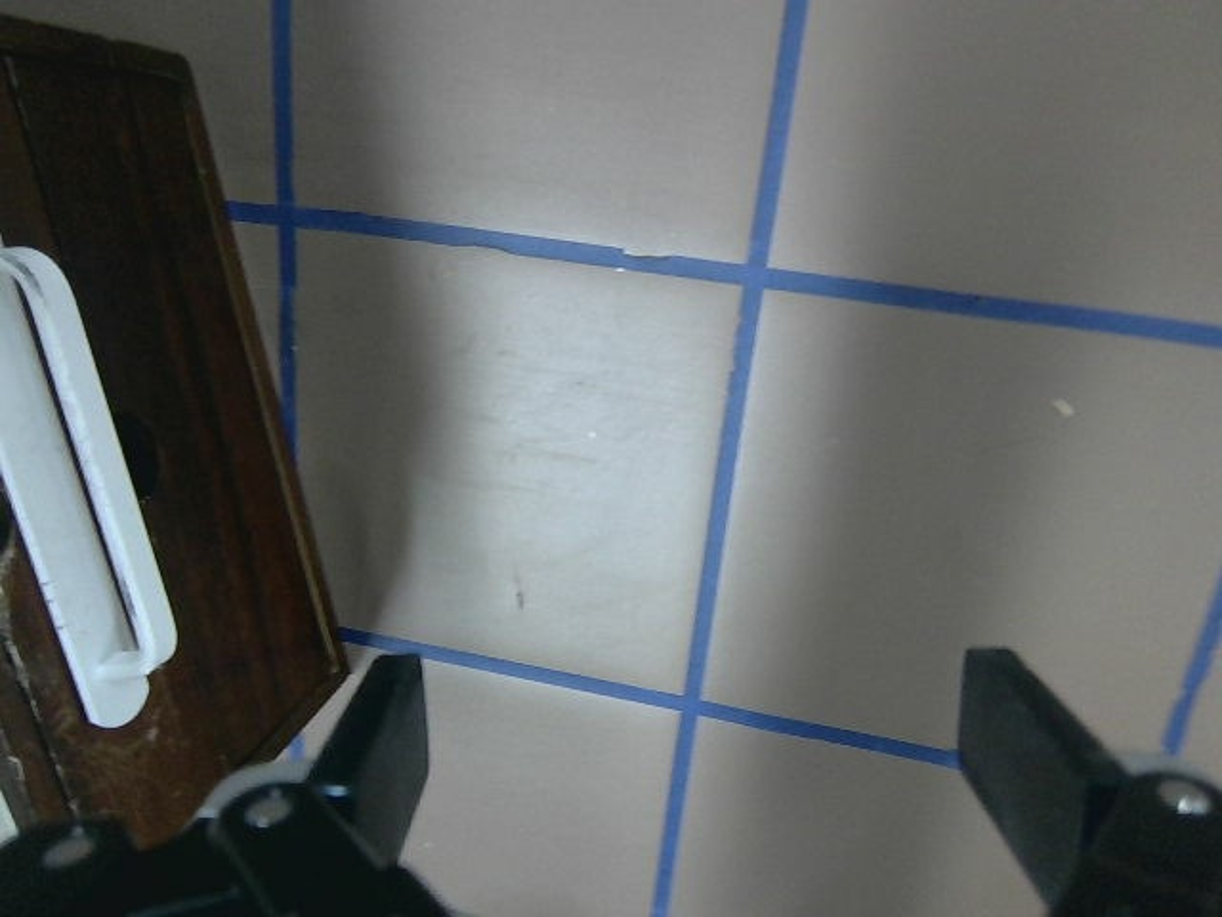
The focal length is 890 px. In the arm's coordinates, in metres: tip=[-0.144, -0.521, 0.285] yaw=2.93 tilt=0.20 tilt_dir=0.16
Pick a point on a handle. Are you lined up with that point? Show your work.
Handle: pixel (104, 591)
Going straight down, the gripper lands at: (775, 372)
Offset right in the picture ≈ -0.248 m
Offset up in the picture ≈ -0.061 m
Picture right, in the arm's axes = (cos(yaw), sin(yaw)) = (cos(2.93), sin(2.93)) = (-0.978, 0.210)
Picture up, in the arm's axes = (-sin(yaw), cos(yaw)) = (-0.210, -0.978)
Move = offset right × picture right + offset up × picture up = -0.248 × (-0.978, 0.210) + (-0.061) × (-0.210, -0.978) = (0.255, 0.008) m
Target = tip + move = (-0.144, -0.521) + (0.255, 0.008) = (0.111, -0.513) m
Length of the move = √(0.255² + 0.008²) = 0.255 m
Lined up (within 0.02 m)? 0.255 ≥ 0.02, so no
